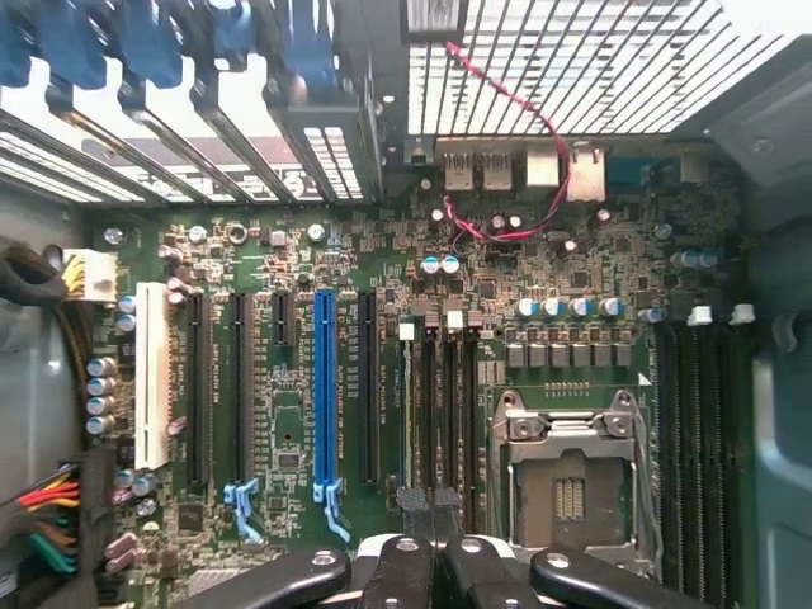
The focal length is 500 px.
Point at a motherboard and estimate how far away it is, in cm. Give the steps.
Pixel: (373, 371)
Edges: (115, 387), (720, 380)
Apparent size = sqrt((720 - 115)**2 + (387 - 380)**2) = 605 px
True size ~ 29.6 cm
Distance = focal length * true size / apparent size = 500 * 29.6 / 605 = 24.5 cm
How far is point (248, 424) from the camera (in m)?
0.24
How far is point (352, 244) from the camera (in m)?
0.25
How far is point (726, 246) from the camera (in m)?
0.25
